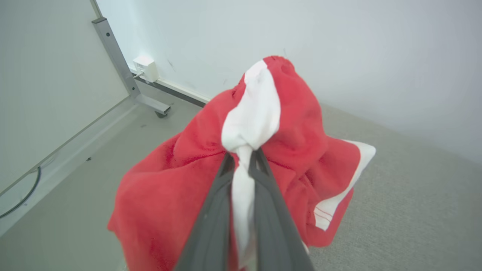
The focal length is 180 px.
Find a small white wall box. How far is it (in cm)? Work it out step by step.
Pixel: (145, 68)
Edges: (142, 55), (150, 82)
Size in the image = sqrt((150 - 142)^2 + (82 - 55)^2) = 28 px
True size ≈ 11.7 cm
Distance from the camera = focal length * true size / size in the image = 180 * 11.7 / 28 = 75.2 cm
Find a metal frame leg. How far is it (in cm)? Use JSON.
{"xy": [124, 75], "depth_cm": 73.9}
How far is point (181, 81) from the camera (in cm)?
76.2
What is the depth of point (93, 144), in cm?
75.4
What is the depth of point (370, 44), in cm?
40.1
